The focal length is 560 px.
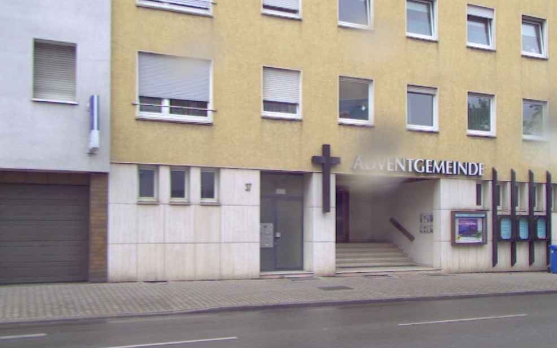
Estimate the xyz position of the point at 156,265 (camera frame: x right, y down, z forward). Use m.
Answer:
(-3.25, 2.35, 14.66)

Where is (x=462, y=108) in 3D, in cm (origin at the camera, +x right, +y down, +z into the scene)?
(627, -213, 1916)

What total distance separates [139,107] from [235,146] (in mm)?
2780

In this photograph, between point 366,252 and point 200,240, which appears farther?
point 366,252

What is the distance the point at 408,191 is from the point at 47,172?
1232cm

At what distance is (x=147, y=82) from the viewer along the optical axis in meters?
15.0

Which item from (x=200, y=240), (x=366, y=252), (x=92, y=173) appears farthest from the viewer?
(x=366, y=252)

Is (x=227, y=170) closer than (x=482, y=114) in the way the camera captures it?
Yes

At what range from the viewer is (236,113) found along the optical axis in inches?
626

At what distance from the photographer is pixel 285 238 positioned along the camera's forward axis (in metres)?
17.0

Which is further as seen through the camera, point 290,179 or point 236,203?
point 290,179

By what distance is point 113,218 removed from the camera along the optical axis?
1436 centimetres

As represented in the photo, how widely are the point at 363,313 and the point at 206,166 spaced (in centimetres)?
743

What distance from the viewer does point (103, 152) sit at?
14199mm

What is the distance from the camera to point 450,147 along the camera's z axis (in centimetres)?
1878

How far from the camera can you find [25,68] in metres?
13.6

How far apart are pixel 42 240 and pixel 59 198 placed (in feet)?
3.61

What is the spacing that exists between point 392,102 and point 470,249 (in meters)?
5.57

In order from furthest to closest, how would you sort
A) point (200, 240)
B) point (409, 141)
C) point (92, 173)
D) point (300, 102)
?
point (409, 141)
point (300, 102)
point (200, 240)
point (92, 173)

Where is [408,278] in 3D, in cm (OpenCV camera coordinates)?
(369, 284, 1564)

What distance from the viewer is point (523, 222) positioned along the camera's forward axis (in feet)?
65.2

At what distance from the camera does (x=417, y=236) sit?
1975cm

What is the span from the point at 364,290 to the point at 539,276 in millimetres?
6725
